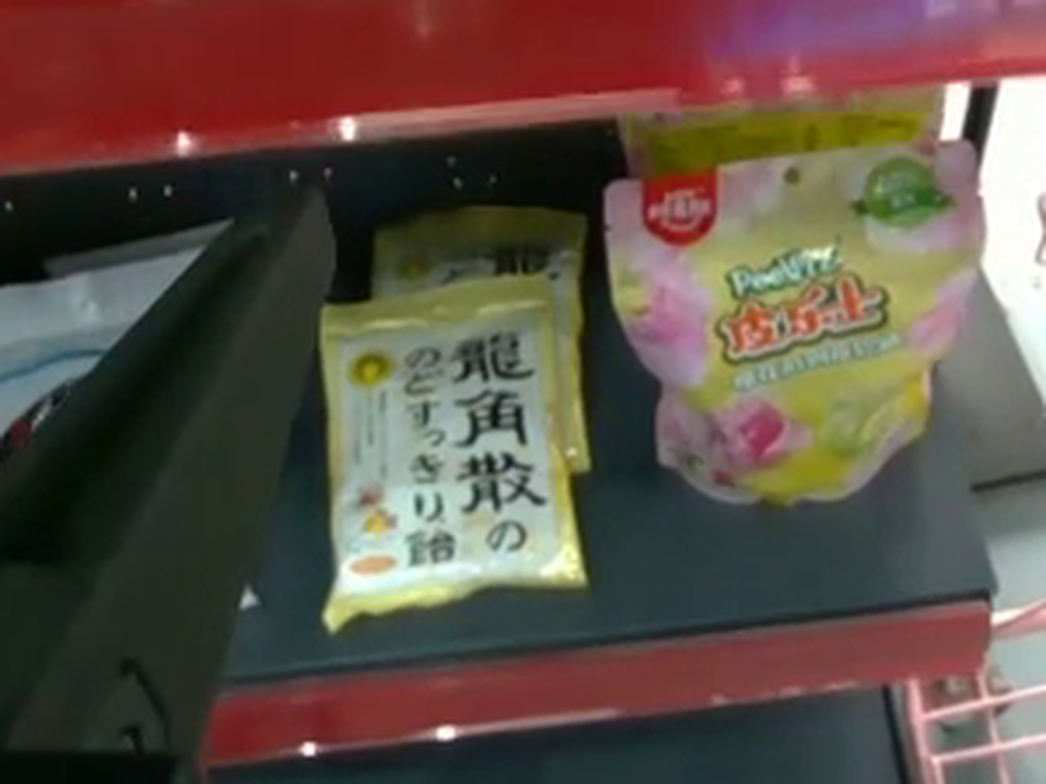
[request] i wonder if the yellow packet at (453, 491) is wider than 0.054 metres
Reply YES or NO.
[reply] YES
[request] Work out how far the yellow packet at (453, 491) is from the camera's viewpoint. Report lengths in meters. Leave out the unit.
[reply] 0.602
